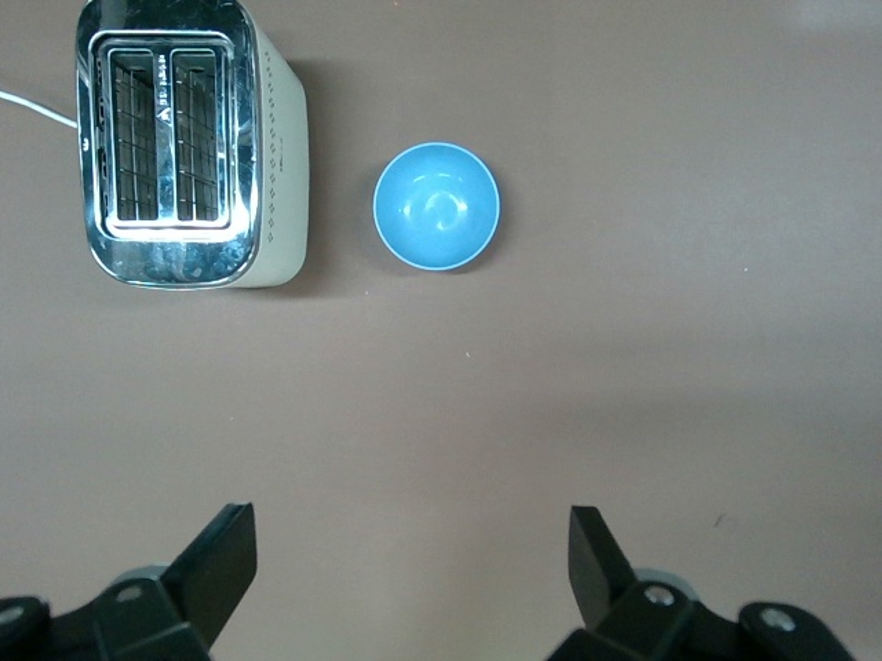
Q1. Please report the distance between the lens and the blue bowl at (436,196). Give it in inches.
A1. 23.7

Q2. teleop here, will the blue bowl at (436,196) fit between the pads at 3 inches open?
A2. No.

